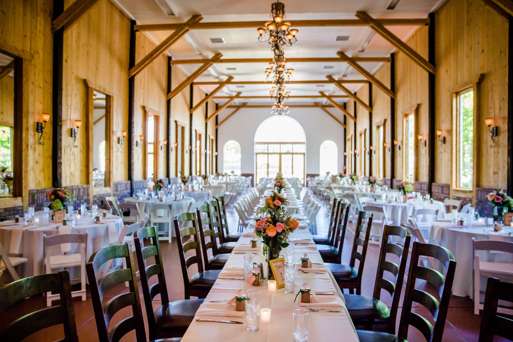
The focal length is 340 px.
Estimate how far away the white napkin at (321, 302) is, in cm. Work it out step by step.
Edge pixels: (297, 301), (342, 301)
Actual size ≈ 25.8 cm
Size in the image = 342 − 297 = 45 px
Distance from the camera = focal length × actual size ÷ size in the image = 340 × 25.8 ÷ 45 = 194.9 cm
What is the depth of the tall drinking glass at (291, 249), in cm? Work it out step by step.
Edge pixels: (291, 239), (289, 261)
Actual size ≈ 16.7 cm
Size in the image = √((291 − 289)² + (261 − 239)²) = 22 px
Distance from the camera = focal length × actual size ÷ size in the image = 340 × 16.7 ÷ 22 = 258.1 cm
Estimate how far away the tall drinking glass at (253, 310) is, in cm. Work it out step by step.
Edge pixels: (252, 289), (252, 331)
Actual size ≈ 20.6 cm
Size in the image = 331 − 289 = 42 px
Distance from the camera = focal length × actual size ÷ size in the image = 340 × 20.6 ÷ 42 = 166.8 cm
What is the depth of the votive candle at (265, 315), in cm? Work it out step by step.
Edge pixels: (265, 307), (265, 324)
Actual size ≈ 8.2 cm
Size in the image = 324 − 307 = 17 px
Distance from the camera = focal length × actual size ÷ size in the image = 340 × 8.2 ÷ 17 = 164.0 cm
